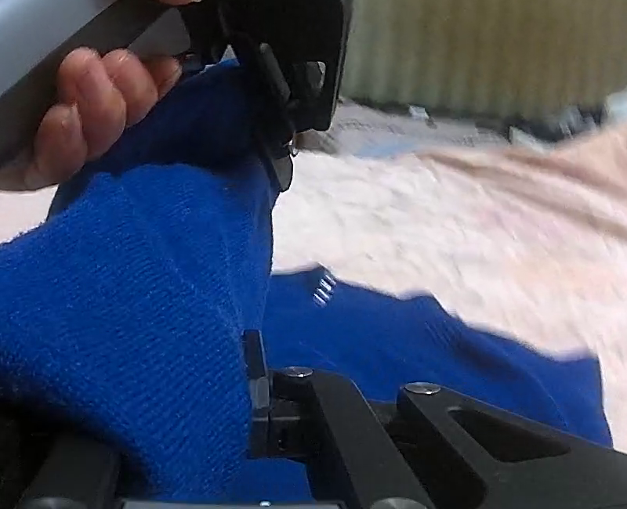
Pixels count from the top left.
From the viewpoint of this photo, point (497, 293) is 15.1 inches away.
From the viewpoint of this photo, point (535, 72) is 61.9 inches away.
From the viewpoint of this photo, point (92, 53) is 5.5 inches away.
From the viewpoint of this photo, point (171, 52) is 7.3 inches away.
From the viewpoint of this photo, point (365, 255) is 16.7 inches away.
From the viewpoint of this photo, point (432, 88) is 60.8 inches away.
